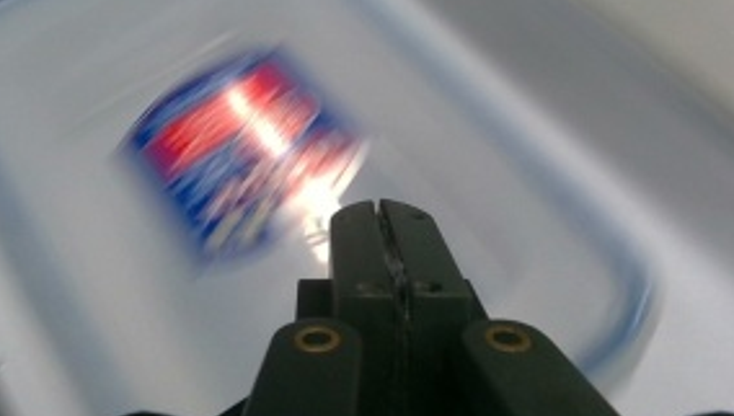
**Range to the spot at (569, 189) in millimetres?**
~220 mm

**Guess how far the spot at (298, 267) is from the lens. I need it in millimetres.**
~203 mm

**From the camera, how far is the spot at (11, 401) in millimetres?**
~179 mm

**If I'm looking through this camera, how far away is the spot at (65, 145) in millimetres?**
~220 mm

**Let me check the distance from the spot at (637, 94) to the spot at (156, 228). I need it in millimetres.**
~200 mm

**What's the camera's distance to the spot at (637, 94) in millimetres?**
~239 mm

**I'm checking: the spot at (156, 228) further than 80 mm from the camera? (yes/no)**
Yes

